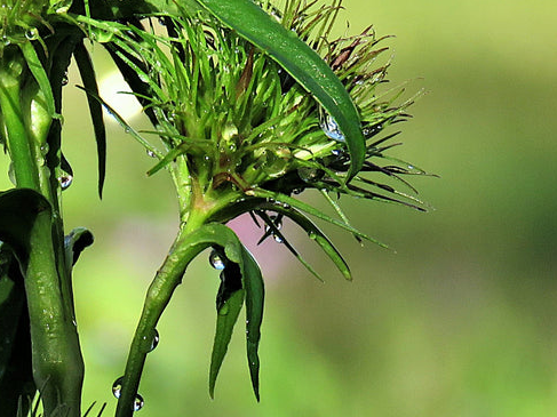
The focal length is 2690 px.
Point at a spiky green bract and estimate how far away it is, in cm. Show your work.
Pixel: (269, 115)
Edges: (134, 79), (415, 168)
Apparent size = √((415 - 134)² + (168 - 79)²) = 295 px
Real size ≈ 3.1 cm
Distance = focal length × real size / apparent size = 2690 × 3.1 / 295 = 28.3 cm
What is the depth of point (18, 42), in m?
0.269
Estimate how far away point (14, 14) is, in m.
0.271
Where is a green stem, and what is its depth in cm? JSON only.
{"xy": [129, 387], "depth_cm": 27.7}
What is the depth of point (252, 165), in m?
0.282
